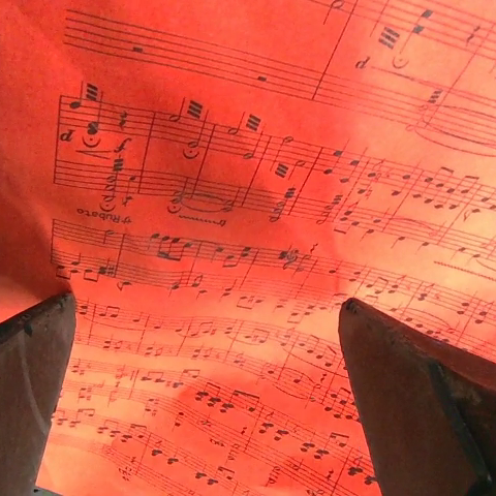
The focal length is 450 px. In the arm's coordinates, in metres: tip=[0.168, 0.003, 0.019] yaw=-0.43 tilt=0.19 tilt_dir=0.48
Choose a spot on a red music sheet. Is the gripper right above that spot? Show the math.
Red music sheet: at (267, 157)
Going straight down, the gripper lands at: (204, 305)
Error right in the picture ≈ 0.017 m
Error up in the picture ≈ 0.055 m
Picture right, in the arm's axes = (cos(yaw), sin(yaw)) = (cos(-0.43), sin(-0.43)) = (0.909, -0.417)
Picture up, in the arm's axes = (-sin(yaw), cos(yaw)) = (0.417, 0.909)
Move = error right × picture right + error up × picture up = 0.017 × (0.909, -0.417) + 0.055 × (0.417, 0.909) = (0.038, 0.043) m
Goal = tip + move = (0.168, 0.003) + (0.038, 0.043) = (0.206, 0.046) m
Length of the move = √(0.038² + 0.043²) = 0.057 m
Lined up (within 0.02 m)? 0.057 ≥ 0.02, so no
